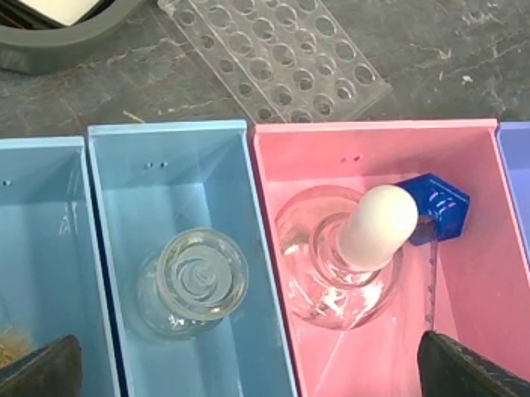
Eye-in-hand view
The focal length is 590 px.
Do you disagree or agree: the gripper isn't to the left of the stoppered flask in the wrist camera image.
Disagree
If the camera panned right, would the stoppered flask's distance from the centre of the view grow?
No
